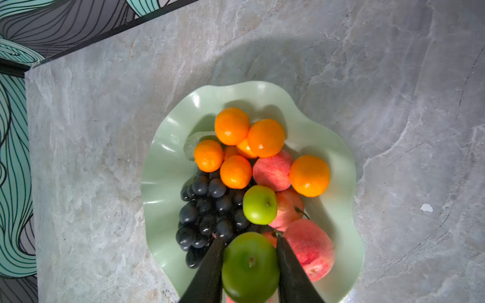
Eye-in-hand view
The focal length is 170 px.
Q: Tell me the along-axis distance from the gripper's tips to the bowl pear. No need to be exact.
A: about 46 millimetres
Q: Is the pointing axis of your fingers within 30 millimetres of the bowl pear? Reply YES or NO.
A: YES
